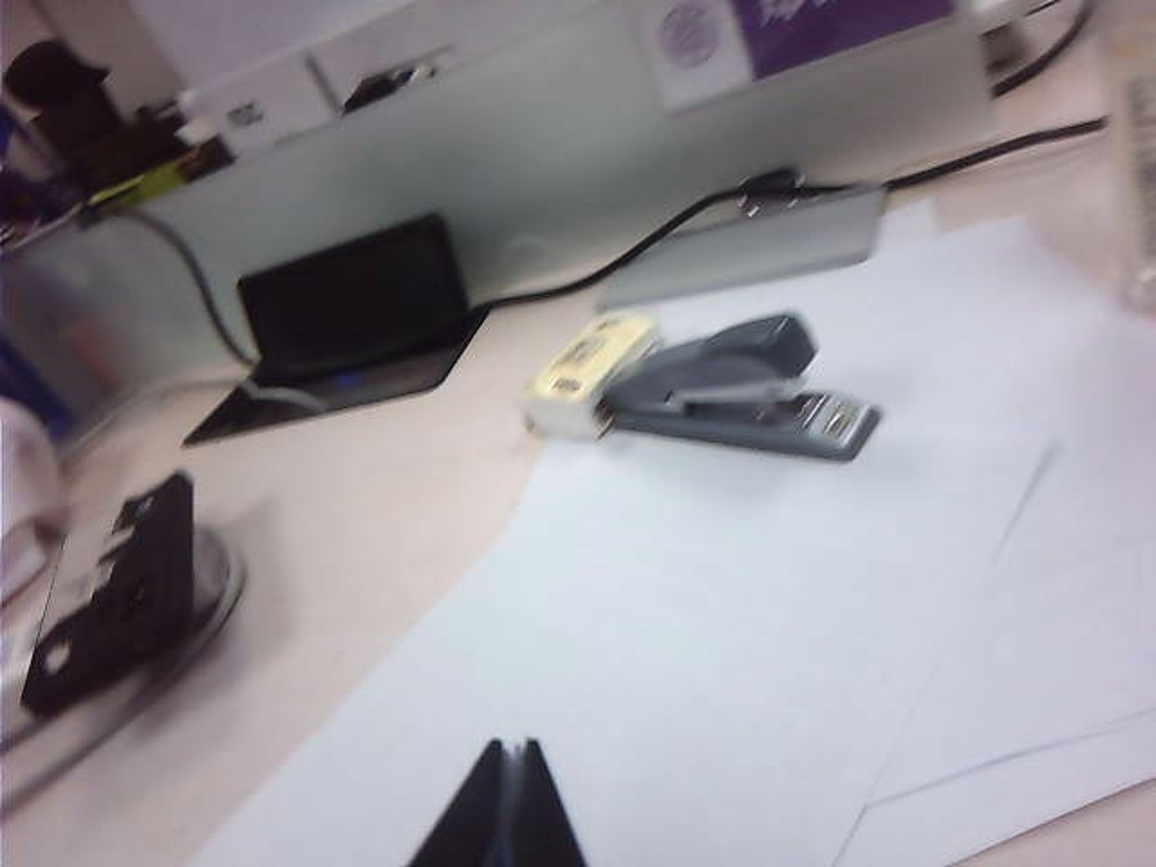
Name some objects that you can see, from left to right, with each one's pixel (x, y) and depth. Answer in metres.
black cable: [139, 217], 0.722 m
white paper sheet: [714, 654], 0.289 m
gray stapler: [741, 385], 0.359 m
black cable: [781, 185], 0.566 m
white paper sheet: [949, 822], 0.214 m
black cable: [1039, 65], 0.580 m
black cable: [1039, 138], 0.479 m

